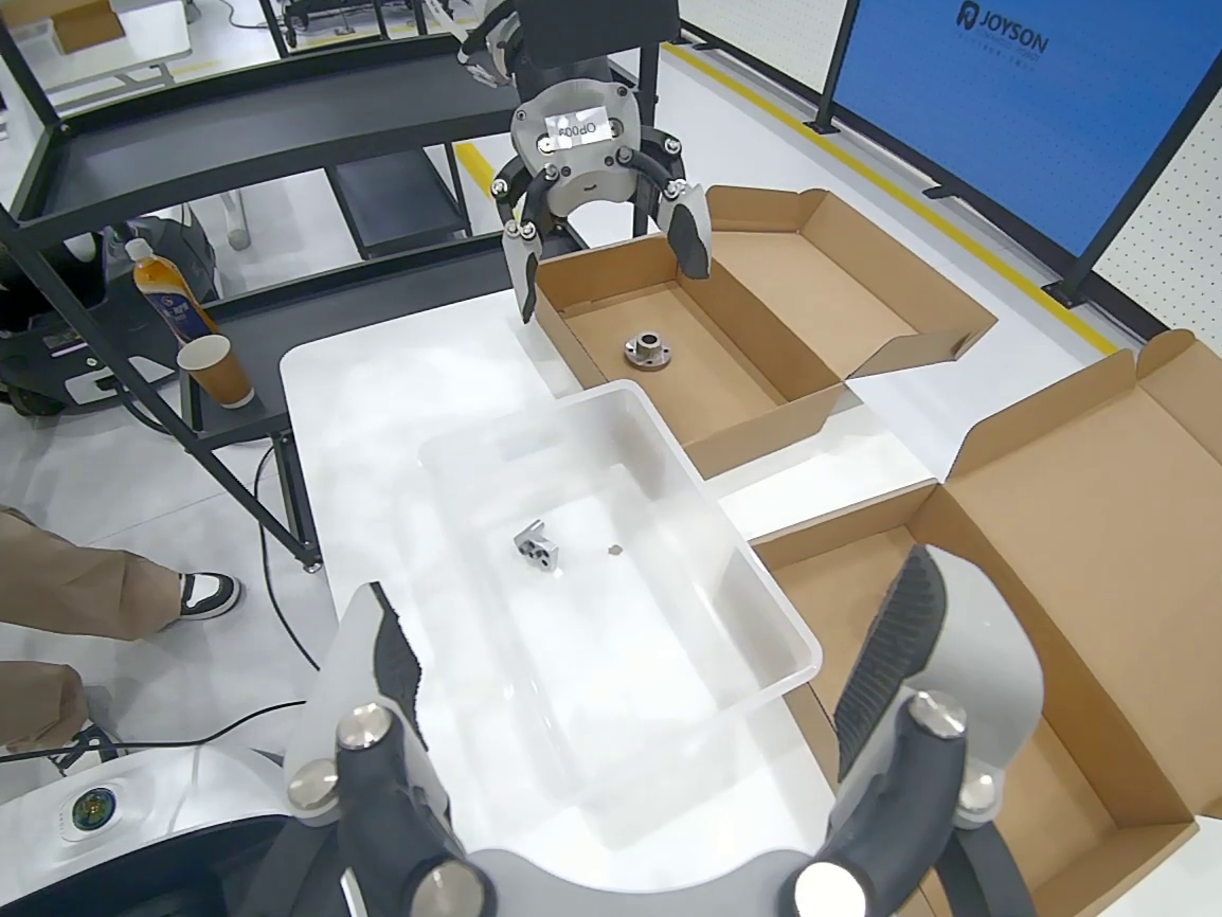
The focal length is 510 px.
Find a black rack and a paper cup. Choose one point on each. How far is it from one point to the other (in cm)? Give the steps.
Black rack: pixel (266, 143), depth ≈ 58.9 cm
Paper cup: pixel (215, 372), depth ≈ 74.0 cm
Difference in the image plane ≈ 30.1 cm
Depth difference = 74.0 - 58.9 = 15.1 cm
Distance = sqrt(difference in the image plane^2 + depth difference^2) = sqrt(30.1^2 + 15.1^2) = 33.7 cm
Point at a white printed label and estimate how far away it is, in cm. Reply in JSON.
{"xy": [568, 126], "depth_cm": 28.4}
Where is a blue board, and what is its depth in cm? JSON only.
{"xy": [954, 58], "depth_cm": 167.1}
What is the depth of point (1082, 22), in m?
1.320
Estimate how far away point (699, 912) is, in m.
0.057
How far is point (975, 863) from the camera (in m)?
0.073
